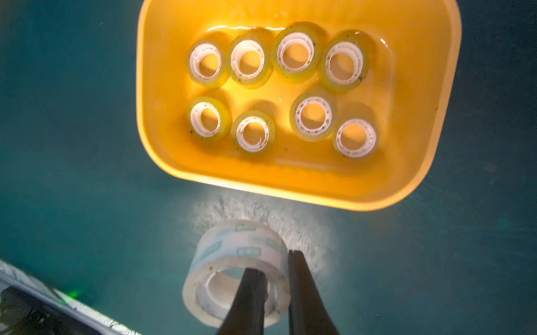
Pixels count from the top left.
Moving rightward in the image from the green-printed roll @ <207, 47>, is the gripper heading away from or toward the glossy yellow-green roll @ <347, 44>?
=> toward
If you numbered the green-printed roll @ <207, 47> and the glossy yellow-green roll @ <347, 44> from left to right, which would get number 1: the glossy yellow-green roll @ <347, 44> or the green-printed roll @ <207, 47>?
=> the green-printed roll
